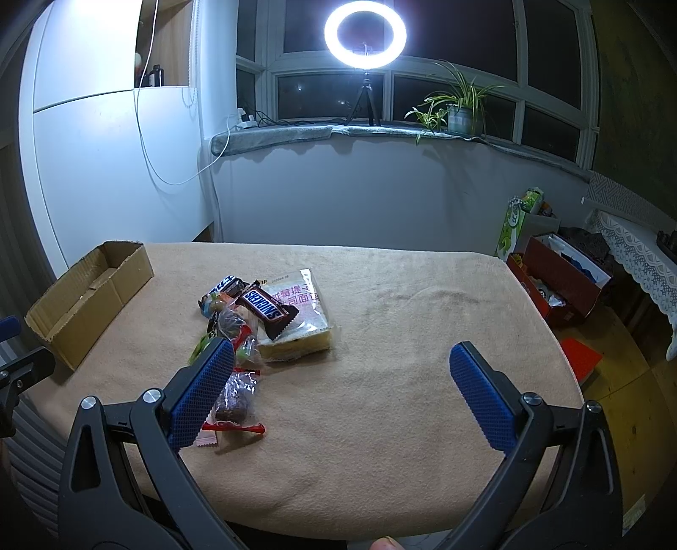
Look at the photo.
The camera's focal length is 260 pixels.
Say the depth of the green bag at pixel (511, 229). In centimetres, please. about 80.1 centimetres
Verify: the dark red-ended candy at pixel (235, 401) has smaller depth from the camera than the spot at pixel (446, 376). yes
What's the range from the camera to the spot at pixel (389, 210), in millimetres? about 854 millimetres
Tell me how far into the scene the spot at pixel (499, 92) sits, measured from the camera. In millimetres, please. about 1134 millimetres
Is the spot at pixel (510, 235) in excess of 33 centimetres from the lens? yes
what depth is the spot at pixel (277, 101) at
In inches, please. about 52.2 inches
